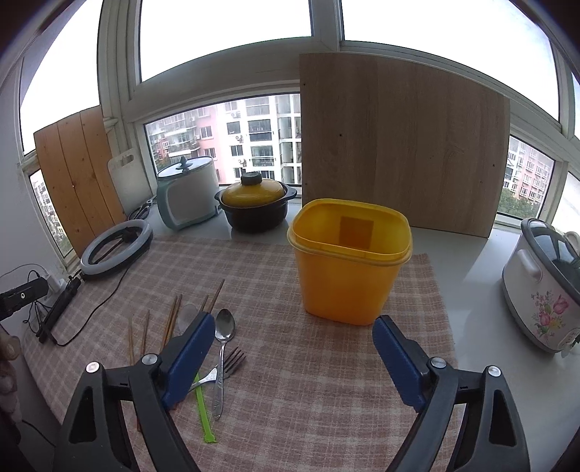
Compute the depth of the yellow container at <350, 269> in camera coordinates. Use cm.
Looking through the camera, the yellow container at <350, 269> is about 23.0 centimeters away.
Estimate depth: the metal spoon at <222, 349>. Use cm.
The camera is separated from the metal spoon at <222, 349> by 28.3 centimeters.
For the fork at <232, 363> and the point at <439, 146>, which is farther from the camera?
Seen from the camera, of the fork at <232, 363> and the point at <439, 146> the further one is the point at <439, 146>.
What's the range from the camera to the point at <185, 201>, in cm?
The camera is separated from the point at <185, 201> by 51.0 centimeters.
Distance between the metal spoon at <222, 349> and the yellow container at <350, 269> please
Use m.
The distance from the metal spoon at <222, 349> to the yellow container at <350, 269> is 0.206 meters.
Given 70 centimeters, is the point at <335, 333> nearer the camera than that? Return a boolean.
true
